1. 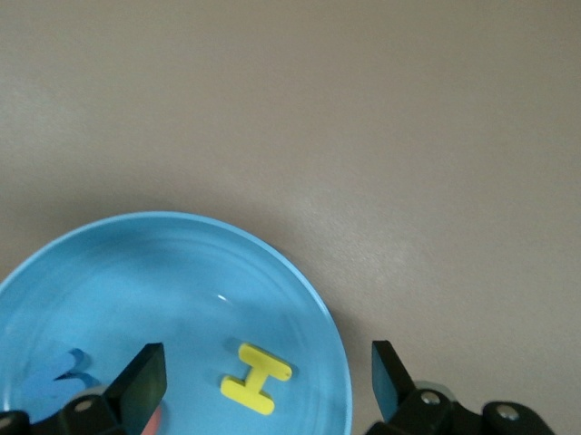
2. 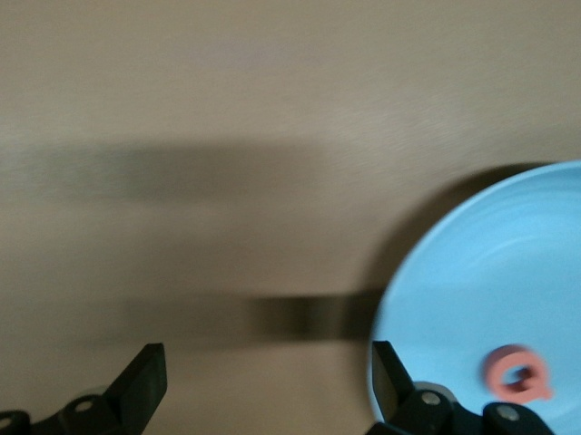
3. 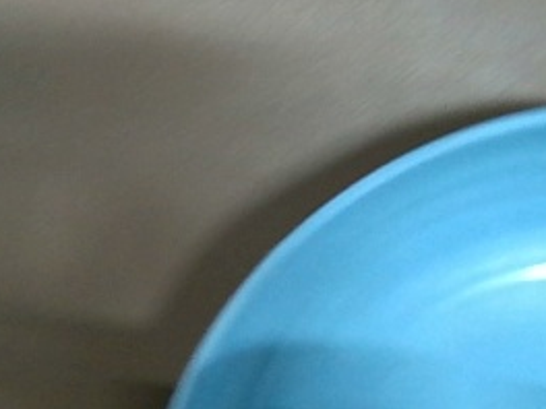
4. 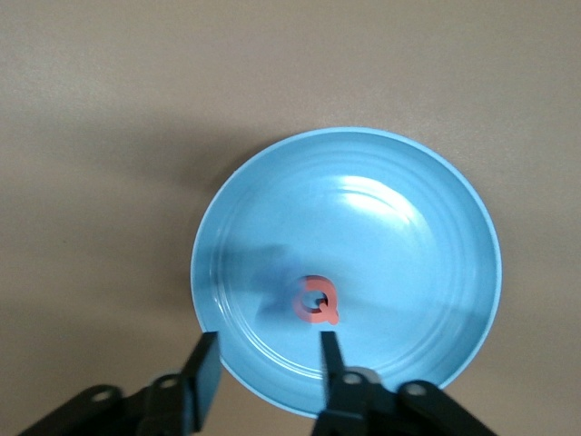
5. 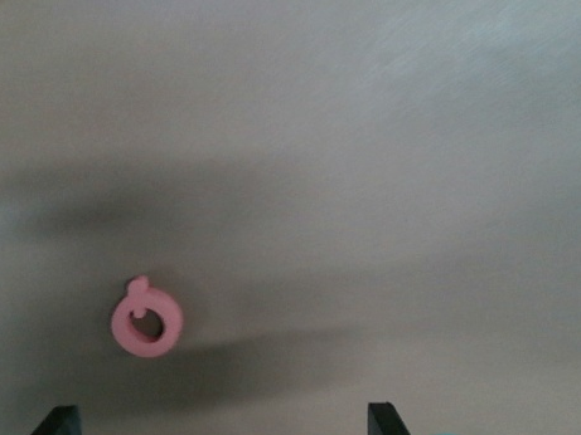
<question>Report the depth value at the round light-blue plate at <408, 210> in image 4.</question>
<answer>235 mm.</answer>
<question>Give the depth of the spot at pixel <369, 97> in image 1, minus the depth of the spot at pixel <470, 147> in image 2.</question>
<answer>35 mm.</answer>
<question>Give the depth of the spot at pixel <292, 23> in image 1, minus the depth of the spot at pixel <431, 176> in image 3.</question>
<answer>41 mm.</answer>
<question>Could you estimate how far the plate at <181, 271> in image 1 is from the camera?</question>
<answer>200 mm.</answer>
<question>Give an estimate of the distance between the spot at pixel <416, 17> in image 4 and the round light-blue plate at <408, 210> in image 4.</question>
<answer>121 mm.</answer>
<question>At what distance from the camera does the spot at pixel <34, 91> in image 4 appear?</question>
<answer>236 mm.</answer>
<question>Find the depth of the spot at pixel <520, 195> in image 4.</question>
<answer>234 mm.</answer>
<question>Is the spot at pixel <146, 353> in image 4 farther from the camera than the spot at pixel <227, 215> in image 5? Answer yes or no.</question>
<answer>Yes.</answer>
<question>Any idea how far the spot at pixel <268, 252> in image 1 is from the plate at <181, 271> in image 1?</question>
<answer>55 mm.</answer>
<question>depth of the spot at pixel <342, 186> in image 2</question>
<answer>186 mm.</answer>
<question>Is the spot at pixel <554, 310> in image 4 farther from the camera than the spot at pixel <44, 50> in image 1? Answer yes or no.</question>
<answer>Yes.</answer>
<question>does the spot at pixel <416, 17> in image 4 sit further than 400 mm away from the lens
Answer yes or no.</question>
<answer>No.</answer>
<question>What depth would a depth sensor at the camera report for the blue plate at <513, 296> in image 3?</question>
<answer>197 mm.</answer>
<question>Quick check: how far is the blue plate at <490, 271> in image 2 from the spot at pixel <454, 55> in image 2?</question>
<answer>115 mm.</answer>
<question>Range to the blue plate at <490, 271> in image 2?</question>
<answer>191 mm.</answer>
